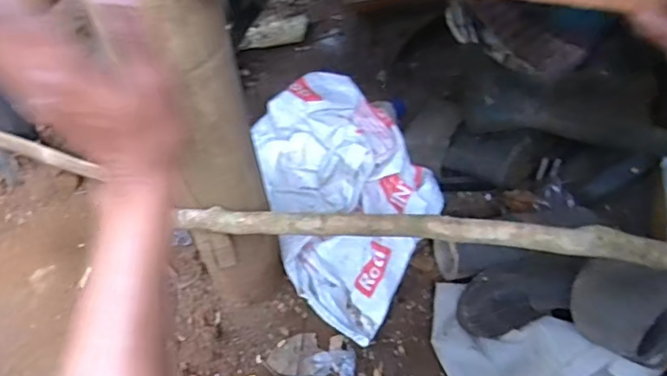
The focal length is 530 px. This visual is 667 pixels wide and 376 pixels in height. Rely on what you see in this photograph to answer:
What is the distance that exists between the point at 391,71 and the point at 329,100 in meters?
0.368

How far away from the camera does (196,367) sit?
2.748 ft

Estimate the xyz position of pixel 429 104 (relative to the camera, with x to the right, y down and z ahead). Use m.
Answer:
(0.200, -0.174, 1.109)

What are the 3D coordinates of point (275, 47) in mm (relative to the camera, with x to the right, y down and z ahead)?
(-145, -348, 1314)

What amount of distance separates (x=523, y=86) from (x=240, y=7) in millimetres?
565

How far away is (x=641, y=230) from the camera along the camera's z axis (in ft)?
3.219

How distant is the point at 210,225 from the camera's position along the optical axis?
64.0 centimetres

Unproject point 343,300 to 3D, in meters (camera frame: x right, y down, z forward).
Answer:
(0.016, 0.182, 0.860)

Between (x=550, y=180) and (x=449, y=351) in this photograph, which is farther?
(x=550, y=180)

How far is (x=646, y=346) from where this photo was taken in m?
0.646

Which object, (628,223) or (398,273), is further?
(628,223)

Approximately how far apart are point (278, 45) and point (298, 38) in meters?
0.052

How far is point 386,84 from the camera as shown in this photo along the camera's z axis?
1173 mm

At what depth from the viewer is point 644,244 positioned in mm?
575

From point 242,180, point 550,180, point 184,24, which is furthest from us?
point 550,180

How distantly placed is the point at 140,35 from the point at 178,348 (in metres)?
0.562

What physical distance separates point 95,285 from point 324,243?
59.5 centimetres

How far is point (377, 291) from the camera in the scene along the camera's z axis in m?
0.844

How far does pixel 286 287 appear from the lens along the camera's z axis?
34.75 inches

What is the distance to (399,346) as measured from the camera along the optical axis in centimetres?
85.1

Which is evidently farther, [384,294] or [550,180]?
[550,180]

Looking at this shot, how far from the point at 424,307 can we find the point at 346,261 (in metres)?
0.151

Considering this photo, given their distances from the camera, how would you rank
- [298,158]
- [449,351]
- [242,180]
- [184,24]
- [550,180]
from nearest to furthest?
[184,24], [242,180], [449,351], [298,158], [550,180]
